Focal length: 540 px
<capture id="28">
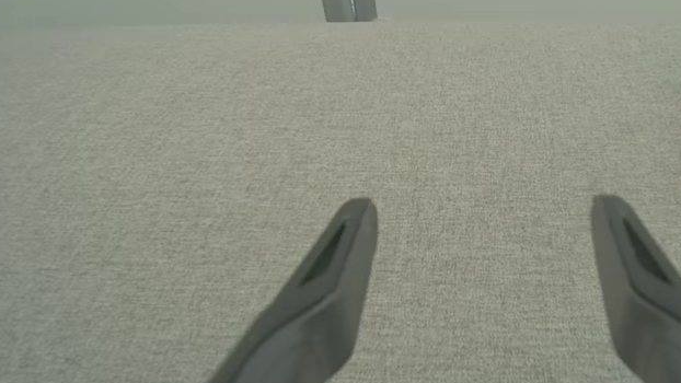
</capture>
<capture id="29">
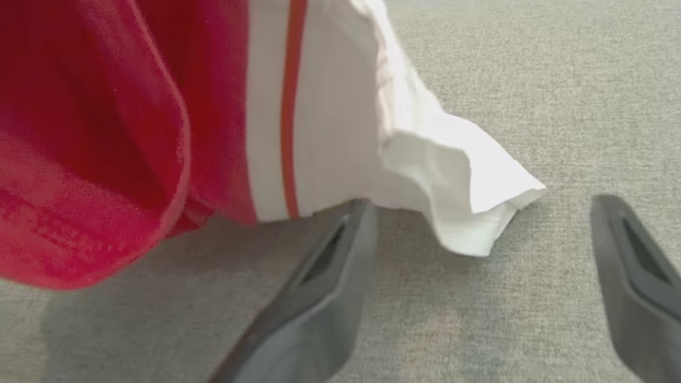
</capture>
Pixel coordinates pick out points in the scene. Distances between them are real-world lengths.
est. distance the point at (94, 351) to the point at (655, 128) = 23 cm
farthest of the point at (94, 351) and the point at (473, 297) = the point at (94, 351)
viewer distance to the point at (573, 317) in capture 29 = 16 cm
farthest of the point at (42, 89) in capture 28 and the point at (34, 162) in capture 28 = the point at (42, 89) in capture 28
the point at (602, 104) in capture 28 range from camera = 28 cm
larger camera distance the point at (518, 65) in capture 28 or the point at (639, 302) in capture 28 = the point at (518, 65) in capture 28
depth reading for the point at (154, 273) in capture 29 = 22 cm
